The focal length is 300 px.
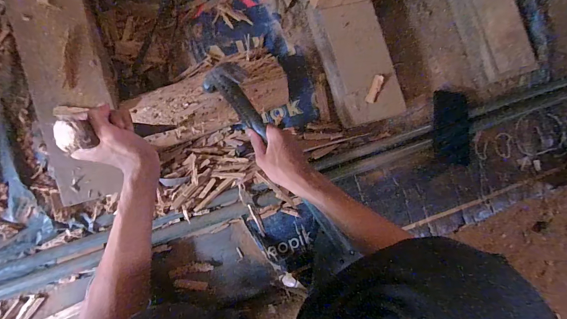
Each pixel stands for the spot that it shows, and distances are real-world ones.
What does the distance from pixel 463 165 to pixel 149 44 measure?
0.71m

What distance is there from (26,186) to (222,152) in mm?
350

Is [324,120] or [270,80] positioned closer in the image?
[270,80]

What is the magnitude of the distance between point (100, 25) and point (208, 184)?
369 mm

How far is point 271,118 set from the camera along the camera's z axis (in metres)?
0.63

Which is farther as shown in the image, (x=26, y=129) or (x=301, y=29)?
(x=301, y=29)

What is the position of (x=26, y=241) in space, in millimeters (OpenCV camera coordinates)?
(-440, 141, 497)

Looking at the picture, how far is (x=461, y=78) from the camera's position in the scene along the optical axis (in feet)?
2.38

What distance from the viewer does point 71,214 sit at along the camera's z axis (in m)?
0.52

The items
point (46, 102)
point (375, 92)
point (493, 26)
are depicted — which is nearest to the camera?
point (46, 102)

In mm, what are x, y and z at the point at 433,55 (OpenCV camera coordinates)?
(346, -243, 718)

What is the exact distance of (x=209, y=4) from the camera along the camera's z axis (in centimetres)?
62.0

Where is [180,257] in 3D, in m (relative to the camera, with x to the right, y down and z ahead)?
(-0.193, 0.182, 0.556)

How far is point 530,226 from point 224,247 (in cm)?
71.4

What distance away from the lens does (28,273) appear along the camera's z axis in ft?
1.65

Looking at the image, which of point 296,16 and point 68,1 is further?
point 296,16

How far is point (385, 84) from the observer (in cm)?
60.6

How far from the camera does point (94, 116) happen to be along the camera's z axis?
1.154 ft

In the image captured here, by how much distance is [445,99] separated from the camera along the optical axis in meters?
0.71

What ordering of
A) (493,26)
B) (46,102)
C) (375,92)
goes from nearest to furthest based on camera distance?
(46,102) → (375,92) → (493,26)

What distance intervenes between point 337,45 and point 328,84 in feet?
0.27

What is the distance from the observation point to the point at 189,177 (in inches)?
21.41

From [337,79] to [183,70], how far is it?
31.1 centimetres
